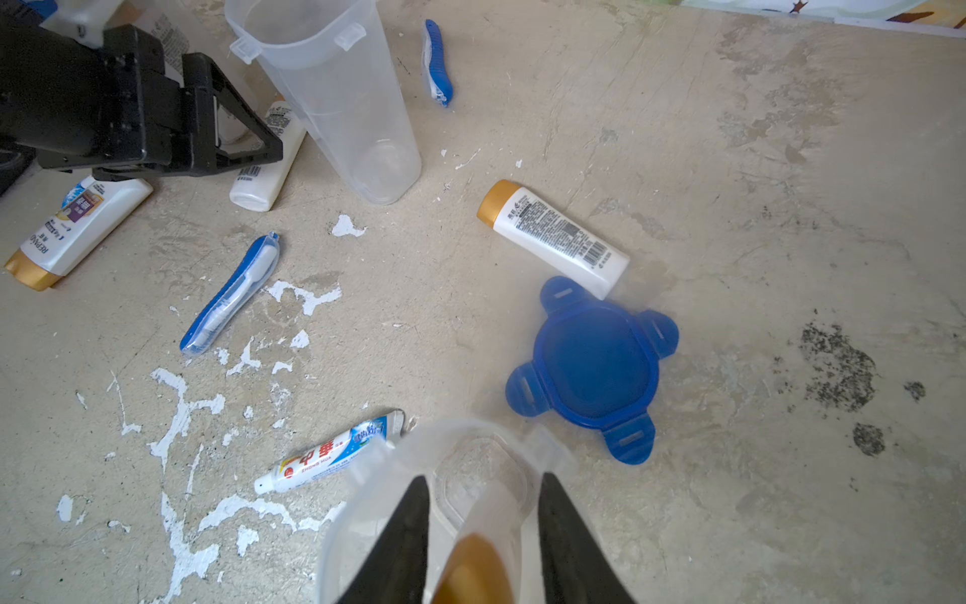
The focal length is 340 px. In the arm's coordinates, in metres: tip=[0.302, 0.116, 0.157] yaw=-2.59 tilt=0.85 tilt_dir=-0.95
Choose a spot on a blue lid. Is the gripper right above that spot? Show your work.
Blue lid: at (593, 367)
Spot straight below the gripper: (497, 469)
Gap right in the image ≈ 0.069 m
Gap up in the image ≈ 0.062 m
Image right, in the arm's axes = (cos(yaw), sin(yaw)) = (cos(-2.59), sin(-2.59)) = (-0.852, -0.524)
Image up, in the arm's axes = (-sin(yaw), cos(yaw)) = (0.524, -0.852)
Move = gap right · image right + gap up · image up = 0.069 · (-0.852, -0.524) + 0.062 · (0.524, -0.852) = (-0.026, -0.089) m
New position = tip + move = (0.302, 0.116) + (-0.026, -0.089) = (0.276, 0.027) m
Length of the move = √((-0.026)² + (-0.089)²) = 0.093 m
Lined up (within 0.02 m)? 0.093 ≥ 0.02, so no
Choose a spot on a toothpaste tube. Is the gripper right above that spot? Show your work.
Toothpaste tube: at (329, 460)
Spot straight below the gripper: (497, 469)
Gap right in the image ≈ -0.111 m
Gap up in the image ≈ 0.003 m
Image right, in the arm's axes = (cos(yaw), sin(yaw)) = (cos(-2.59), sin(-2.59)) = (-0.852, -0.524)
Image up, in the arm's axes = (-sin(yaw), cos(yaw)) = (0.524, -0.852)
Move = gap right · image right + gap up · image up = -0.111 · (-0.852, -0.524) + 0.003 · (0.524, -0.852) = (0.096, 0.056) m
New position = tip + move = (0.302, 0.116) + (0.096, 0.056) = (0.398, 0.172) m
Length of the move = √(0.096² + 0.056²) = 0.111 m
Lined up (within 0.02 m)? 0.111 ≥ 0.02, so no
